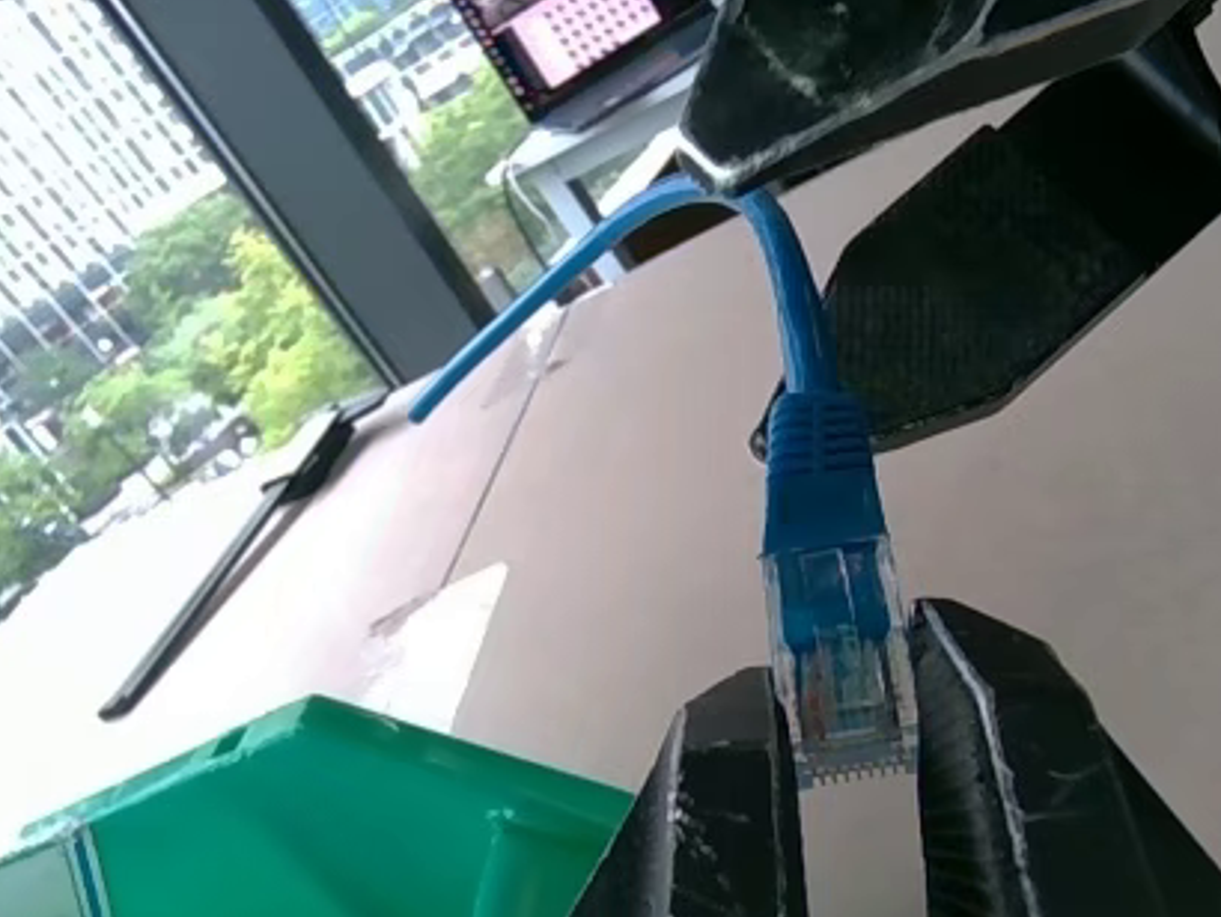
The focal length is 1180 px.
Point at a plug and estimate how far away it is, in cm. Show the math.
Pixel: (838, 641)
Endpoints: (768, 594), (895, 578)
Size in the image = √((895 − 768)² + (594 − 578)²) = 128 px
Physical size ≈ 1.1 cm
Distance from the camera = focal length × physical size / size in the image = 1180 × 1.1 / 128 = 10.1 cm
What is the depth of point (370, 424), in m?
0.67
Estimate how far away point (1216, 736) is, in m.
0.20
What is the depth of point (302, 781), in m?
0.20
